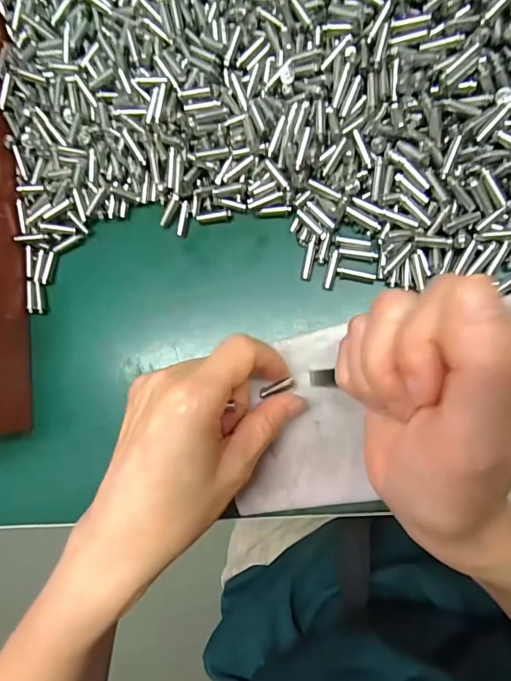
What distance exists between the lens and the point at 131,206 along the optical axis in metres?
0.263

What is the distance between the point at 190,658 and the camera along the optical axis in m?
0.424

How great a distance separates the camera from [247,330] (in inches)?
9.63

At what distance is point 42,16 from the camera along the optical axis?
0.276 m

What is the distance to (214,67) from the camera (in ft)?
0.799

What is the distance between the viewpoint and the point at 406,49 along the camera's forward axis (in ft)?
0.702

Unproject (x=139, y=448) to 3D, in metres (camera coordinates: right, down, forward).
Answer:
(-0.049, 0.046, 0.176)

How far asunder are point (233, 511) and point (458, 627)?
0.156m

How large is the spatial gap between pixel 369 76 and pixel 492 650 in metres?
0.311

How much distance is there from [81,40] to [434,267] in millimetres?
259

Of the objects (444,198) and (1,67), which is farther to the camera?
(1,67)

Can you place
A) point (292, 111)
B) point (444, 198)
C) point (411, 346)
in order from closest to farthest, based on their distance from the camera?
point (411, 346) < point (444, 198) < point (292, 111)

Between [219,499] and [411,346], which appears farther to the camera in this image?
[219,499]

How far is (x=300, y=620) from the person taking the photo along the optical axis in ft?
1.012

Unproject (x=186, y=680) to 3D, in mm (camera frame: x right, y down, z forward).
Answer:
(-69, 340, 415)

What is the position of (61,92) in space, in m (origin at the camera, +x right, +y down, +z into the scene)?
(-0.122, -0.156, 0.261)

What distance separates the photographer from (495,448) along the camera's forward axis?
11.4 centimetres

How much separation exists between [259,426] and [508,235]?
0.512 feet

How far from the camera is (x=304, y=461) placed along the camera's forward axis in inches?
8.76

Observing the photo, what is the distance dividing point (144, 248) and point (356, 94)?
149 millimetres

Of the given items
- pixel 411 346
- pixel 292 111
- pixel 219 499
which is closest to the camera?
pixel 411 346

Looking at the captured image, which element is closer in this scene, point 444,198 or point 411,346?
point 411,346
